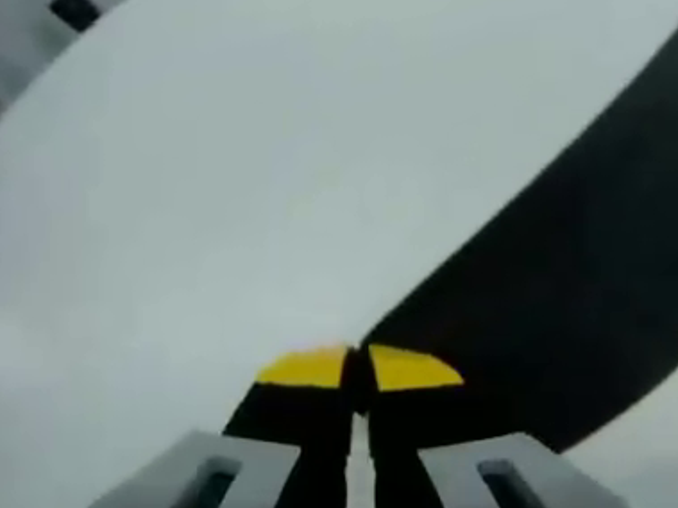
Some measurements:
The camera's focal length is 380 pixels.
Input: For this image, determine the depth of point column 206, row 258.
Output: 207mm.
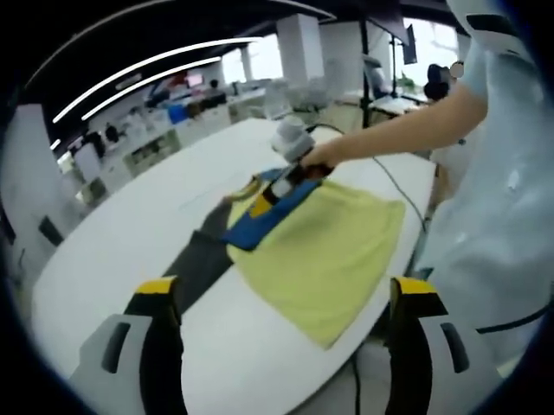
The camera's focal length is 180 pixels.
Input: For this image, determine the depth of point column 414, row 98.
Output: 1048mm.
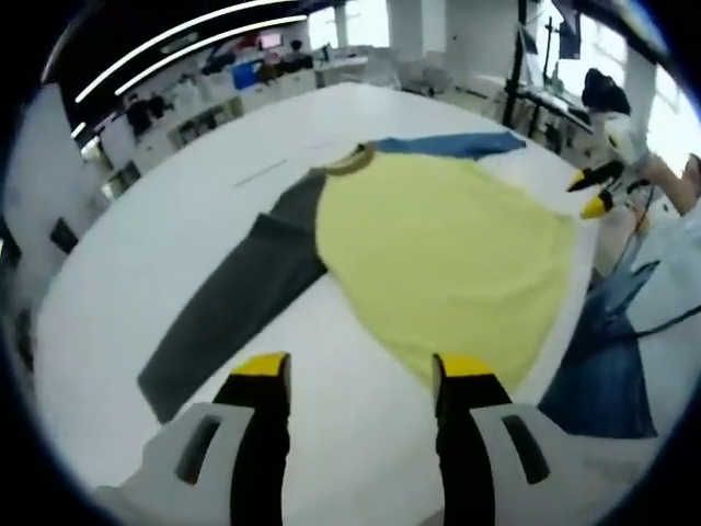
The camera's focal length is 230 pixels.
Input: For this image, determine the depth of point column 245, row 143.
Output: 551mm.
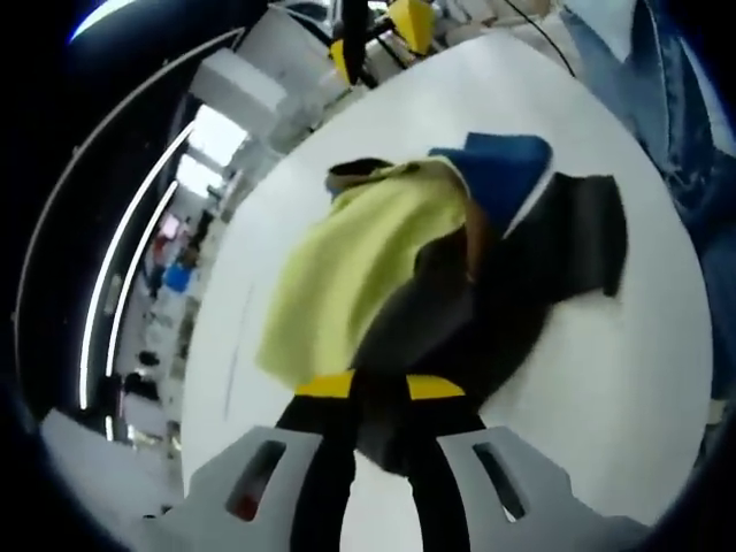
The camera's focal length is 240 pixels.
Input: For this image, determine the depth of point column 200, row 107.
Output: 2994mm.
